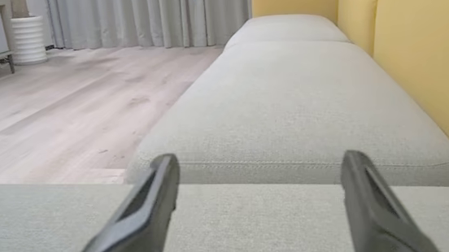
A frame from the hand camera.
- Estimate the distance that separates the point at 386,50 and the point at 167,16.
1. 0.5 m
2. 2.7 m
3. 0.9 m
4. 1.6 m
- 2.
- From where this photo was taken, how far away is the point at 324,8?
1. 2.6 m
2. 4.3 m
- 1.
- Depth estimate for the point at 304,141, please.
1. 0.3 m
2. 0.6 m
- 2.
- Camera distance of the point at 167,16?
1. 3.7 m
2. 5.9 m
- 1.
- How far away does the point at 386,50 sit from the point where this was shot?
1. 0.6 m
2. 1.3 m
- 2.
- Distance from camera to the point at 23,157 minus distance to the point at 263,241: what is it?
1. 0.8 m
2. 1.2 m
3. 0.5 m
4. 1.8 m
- 2.
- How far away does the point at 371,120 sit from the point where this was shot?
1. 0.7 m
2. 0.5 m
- 1.
